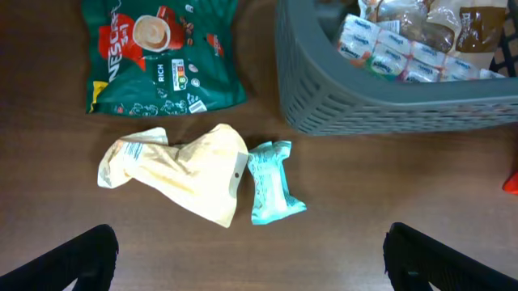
I need to move sideways to line up with the cream pouch, and the move is 9.7cm left.
The gap between the jaw tips and the teal packet at (276, 204) is about 28.7cm.
The remaining forward travel before the fingers are even with the cream pouch is 25.7cm.
